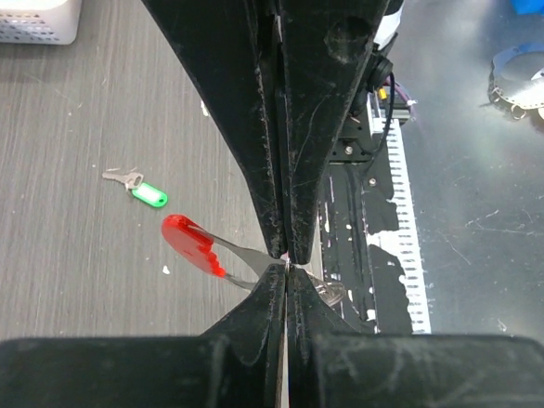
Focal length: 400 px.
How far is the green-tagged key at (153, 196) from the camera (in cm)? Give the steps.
Actual size ~ 4.1 cm
Endpoints: (137, 188), (165, 203)
Size in pixels = sqrt((165 - 137)**2 + (203 - 188)**2) = 32 px
Depth = focal length * actual size / size in pixels = 400 * 4.1 / 32 = 51.2 cm
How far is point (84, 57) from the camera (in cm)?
57.0
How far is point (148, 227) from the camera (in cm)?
49.8
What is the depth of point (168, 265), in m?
0.485
